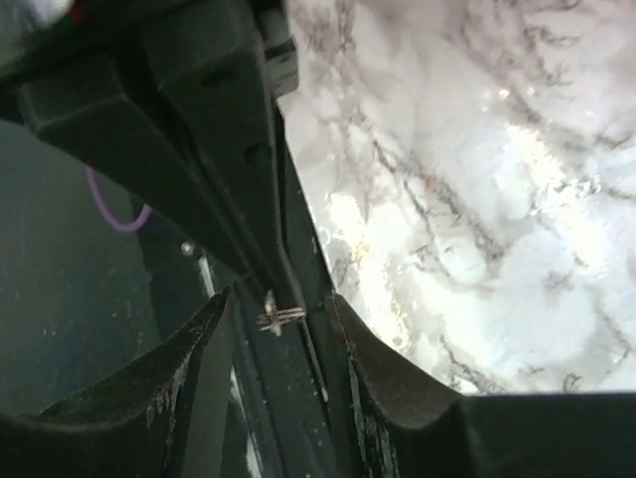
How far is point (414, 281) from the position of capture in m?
0.37

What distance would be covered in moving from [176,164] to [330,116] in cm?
30.5

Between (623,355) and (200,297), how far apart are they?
0.30m

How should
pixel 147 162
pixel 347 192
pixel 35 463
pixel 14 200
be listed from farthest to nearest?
1. pixel 14 200
2. pixel 347 192
3. pixel 147 162
4. pixel 35 463

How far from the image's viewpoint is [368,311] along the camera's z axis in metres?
0.38

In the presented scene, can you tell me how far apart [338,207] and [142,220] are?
0.18 m

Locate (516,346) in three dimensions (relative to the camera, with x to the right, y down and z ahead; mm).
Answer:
(125, 67, 333)

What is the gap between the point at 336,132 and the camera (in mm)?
411

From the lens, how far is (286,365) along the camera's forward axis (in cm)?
39.2

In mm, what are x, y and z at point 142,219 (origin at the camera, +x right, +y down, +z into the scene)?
(-158, -17, 465)

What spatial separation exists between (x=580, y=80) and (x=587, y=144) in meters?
0.04

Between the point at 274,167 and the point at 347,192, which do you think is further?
the point at 347,192

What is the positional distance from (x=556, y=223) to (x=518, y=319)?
6.6cm

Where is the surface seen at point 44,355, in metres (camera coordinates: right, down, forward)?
(-0.262, 0.112, 0.490)

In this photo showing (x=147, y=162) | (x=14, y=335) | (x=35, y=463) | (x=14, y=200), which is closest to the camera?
(x=35, y=463)

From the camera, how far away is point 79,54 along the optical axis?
0.10m

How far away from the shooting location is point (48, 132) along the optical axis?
100 millimetres

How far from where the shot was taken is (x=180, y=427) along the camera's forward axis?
0.08 metres

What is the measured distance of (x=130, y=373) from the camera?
8.9cm

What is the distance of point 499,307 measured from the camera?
341 millimetres

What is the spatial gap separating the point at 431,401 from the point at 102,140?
83mm

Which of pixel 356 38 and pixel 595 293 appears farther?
pixel 356 38
